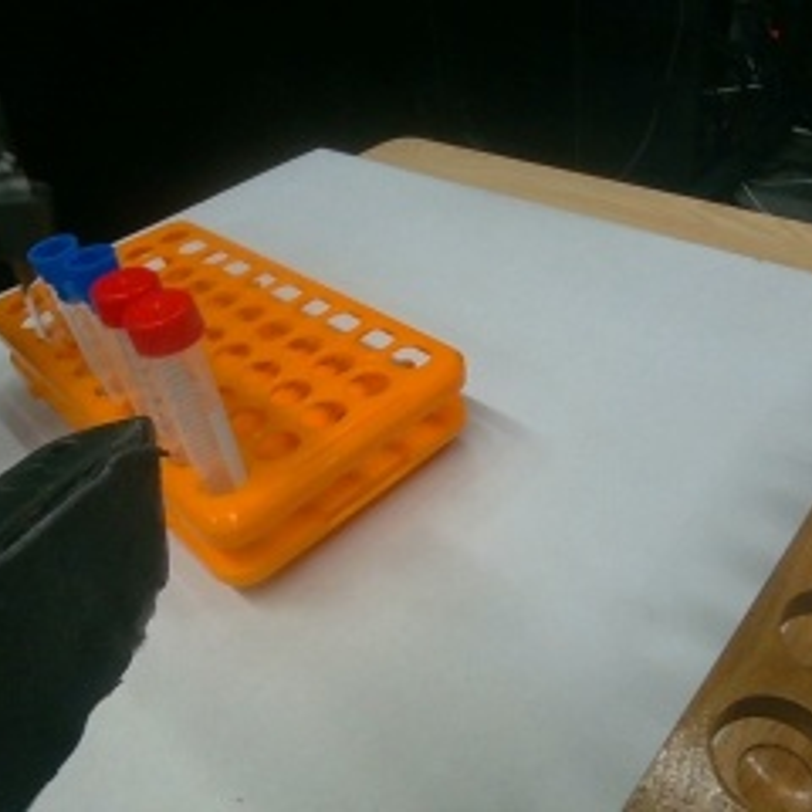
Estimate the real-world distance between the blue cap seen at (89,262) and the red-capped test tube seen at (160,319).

Around 5.5 cm.

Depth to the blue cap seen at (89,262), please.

Approximately 23.8 cm.

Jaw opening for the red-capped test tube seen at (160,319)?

Roughly 1.9 cm.

